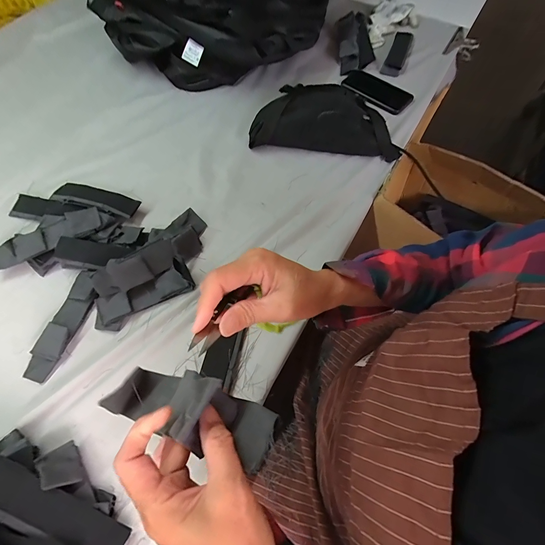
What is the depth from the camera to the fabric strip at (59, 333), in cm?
48.4
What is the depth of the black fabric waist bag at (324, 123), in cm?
64.1
